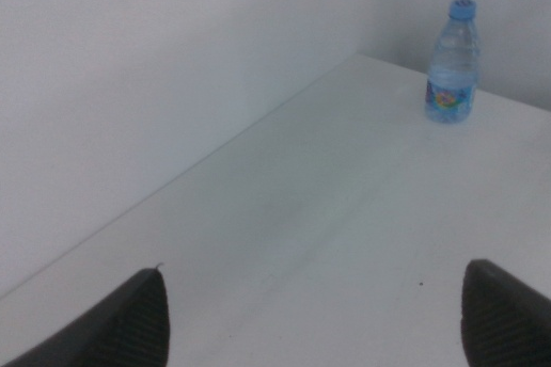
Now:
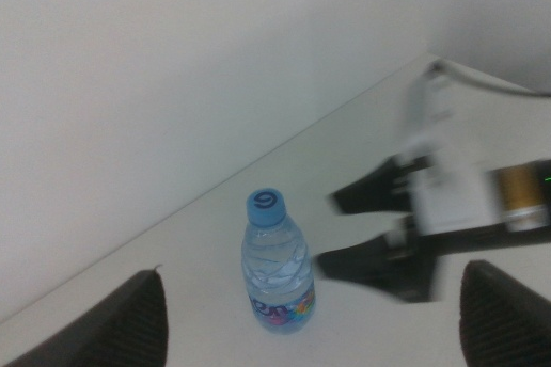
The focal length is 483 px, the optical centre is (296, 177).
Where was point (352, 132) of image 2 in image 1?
[292, 137]
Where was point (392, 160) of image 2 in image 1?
moved
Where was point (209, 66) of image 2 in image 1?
[134, 73]
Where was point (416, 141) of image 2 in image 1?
moved
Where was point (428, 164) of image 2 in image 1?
moved
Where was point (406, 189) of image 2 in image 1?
moved
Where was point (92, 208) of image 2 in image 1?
[12, 231]
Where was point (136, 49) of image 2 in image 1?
[50, 56]
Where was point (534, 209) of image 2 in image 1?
moved
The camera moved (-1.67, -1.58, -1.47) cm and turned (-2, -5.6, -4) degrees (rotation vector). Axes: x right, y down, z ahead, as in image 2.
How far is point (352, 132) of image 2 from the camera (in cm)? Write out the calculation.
Same point in image 1: (292, 137)
Lens distortion: small
With the camera's turn undone = (292, 137) rotated by (2, 5.6, 4) degrees = (343, 121)
Parallax in y = 121 − 132 = -11 px
Pixels from centre = 121 − 177 = -56 px
Depth = (focal length × move down − pixels from centre × move ahead) / parallax = (483 × (-1.58) − (-56) × (-1.47)) / (-11) = (-763.14 − 82.32) / (-11) = -845.46 / (-11) = 76.9 cm
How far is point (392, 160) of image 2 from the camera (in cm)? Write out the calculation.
Same point in image 1: it moved, so can't triangulate
Estimated depth ≈ 35.2 cm
